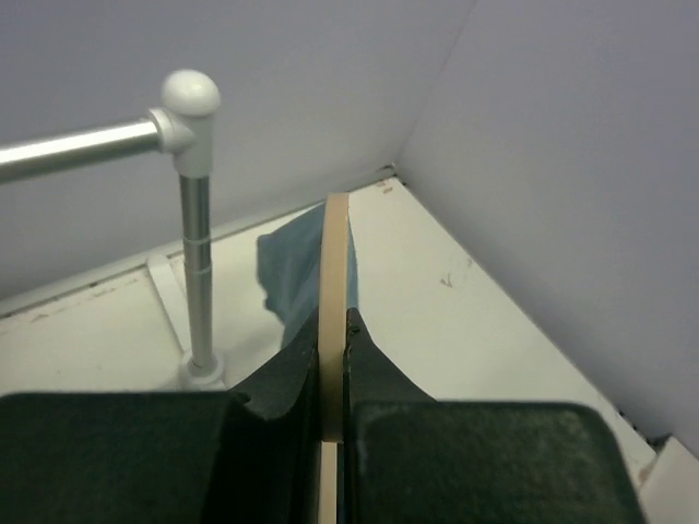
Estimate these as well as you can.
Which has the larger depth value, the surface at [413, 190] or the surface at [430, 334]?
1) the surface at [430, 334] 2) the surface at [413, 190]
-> 2
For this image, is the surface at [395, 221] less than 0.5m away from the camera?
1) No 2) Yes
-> 1
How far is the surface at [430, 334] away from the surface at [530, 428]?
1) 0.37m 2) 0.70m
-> 2
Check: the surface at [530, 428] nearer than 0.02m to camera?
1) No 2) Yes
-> 1
